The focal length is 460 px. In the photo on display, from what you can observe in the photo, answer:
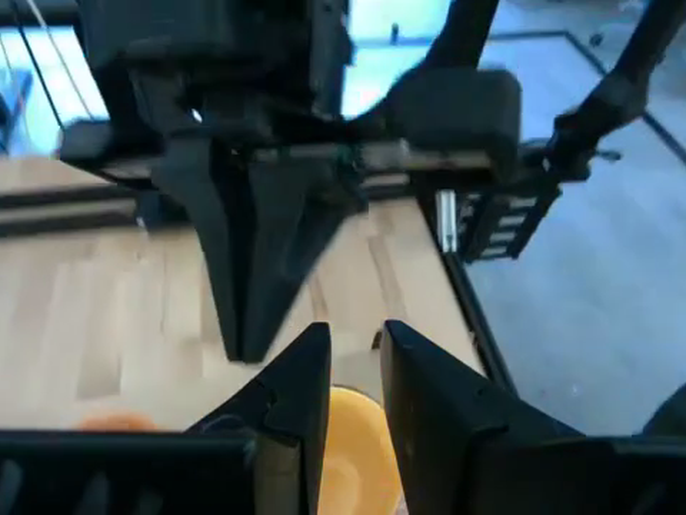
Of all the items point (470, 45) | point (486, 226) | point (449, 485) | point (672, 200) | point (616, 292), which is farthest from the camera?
point (672, 200)

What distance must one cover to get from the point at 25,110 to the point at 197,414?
2120 mm

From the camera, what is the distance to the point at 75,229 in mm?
630

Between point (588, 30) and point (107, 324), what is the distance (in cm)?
316.4

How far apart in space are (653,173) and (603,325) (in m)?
0.843

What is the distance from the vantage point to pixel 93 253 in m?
0.607

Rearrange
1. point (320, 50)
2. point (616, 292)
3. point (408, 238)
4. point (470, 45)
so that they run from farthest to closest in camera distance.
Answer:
1. point (616, 292)
2. point (408, 238)
3. point (470, 45)
4. point (320, 50)

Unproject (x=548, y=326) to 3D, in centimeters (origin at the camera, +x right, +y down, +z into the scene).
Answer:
(62.8, 21.4, 145.7)

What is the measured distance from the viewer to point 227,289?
0.570ft

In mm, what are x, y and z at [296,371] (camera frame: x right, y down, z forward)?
(-8, 19, 76)

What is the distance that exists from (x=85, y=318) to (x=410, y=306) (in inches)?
15.92

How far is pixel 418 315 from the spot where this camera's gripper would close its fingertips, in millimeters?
479

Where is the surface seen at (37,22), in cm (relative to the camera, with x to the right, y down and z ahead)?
(-51.0, -39.3, 73.9)

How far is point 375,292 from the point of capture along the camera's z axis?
0.597 meters

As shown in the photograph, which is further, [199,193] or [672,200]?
[672,200]

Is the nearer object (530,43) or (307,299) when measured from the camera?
(307,299)

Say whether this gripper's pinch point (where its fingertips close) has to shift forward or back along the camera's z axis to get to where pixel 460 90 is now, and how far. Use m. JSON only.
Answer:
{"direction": "forward", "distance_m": 0.037}

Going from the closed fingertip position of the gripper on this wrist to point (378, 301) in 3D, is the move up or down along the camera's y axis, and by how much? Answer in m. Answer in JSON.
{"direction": "down", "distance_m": 0.035}

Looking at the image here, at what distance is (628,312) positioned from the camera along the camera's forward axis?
1512 millimetres

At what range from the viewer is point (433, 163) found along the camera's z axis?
6.87 inches

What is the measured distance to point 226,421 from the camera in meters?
0.060

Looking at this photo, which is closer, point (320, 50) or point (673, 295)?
point (320, 50)

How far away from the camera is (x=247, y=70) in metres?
0.158

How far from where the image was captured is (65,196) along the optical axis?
2.142 feet

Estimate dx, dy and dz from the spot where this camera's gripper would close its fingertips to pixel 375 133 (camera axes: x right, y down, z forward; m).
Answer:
(0.008, -0.065, 0.058)

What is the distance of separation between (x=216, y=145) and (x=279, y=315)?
0.069 metres

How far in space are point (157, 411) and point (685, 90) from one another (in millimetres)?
2772
